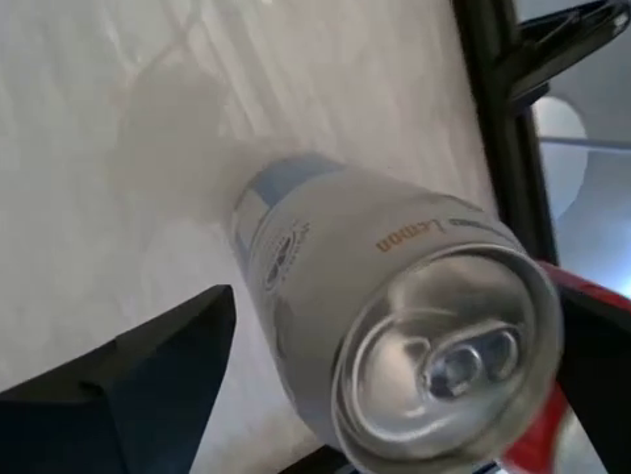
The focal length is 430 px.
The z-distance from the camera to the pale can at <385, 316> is 80 millimeters.
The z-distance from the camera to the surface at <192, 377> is 85 millimeters.
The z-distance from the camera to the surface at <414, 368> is 82 millimeters.
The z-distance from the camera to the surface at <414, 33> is 186 millimeters.
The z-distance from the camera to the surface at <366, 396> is 81 millimeters.
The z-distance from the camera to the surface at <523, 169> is 210 millimeters.
